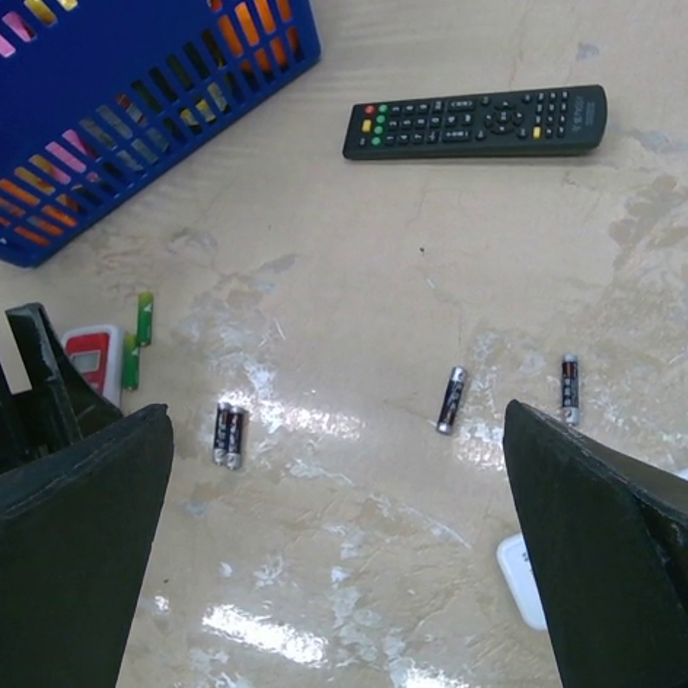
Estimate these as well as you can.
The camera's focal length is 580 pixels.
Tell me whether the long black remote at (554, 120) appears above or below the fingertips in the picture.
above
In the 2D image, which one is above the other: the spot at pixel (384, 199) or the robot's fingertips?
the spot at pixel (384, 199)
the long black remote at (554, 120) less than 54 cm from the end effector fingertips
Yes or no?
yes
